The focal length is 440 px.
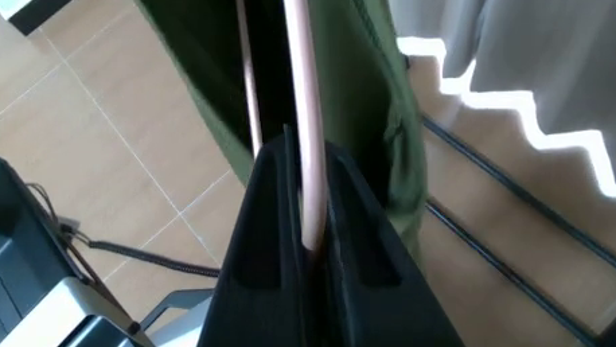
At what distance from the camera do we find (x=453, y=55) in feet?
3.433

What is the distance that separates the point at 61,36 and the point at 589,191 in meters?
1.598

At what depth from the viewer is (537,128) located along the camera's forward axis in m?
1.009

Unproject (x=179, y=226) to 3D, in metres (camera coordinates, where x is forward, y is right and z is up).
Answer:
(1.105, -0.331, -0.136)

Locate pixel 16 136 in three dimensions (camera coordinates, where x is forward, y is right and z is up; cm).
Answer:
(132.4, -93.7, 11.9)

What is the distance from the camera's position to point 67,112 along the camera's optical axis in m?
1.317

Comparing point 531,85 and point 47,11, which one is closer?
point 531,85

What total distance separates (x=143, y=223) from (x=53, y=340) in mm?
785

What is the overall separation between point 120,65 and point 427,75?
92.6 cm

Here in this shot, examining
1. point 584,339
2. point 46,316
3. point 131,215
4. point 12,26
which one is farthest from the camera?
point 12,26

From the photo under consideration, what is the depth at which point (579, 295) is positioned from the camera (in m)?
0.883

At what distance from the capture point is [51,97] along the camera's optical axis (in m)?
1.352

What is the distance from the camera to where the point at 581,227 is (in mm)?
925

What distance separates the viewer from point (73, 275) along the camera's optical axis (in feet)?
1.311

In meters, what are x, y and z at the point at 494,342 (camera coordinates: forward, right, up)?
(0.882, 0.361, -0.329)

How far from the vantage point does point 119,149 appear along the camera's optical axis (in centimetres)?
122.9

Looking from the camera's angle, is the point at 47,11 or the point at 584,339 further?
the point at 47,11

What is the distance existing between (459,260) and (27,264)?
2.655 feet

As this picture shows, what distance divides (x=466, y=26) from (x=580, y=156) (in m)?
0.370

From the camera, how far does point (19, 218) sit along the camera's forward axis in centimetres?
42.5

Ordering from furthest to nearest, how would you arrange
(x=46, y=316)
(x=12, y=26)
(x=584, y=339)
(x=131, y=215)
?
(x=12, y=26), (x=131, y=215), (x=584, y=339), (x=46, y=316)

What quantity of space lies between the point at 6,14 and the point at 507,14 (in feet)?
5.128
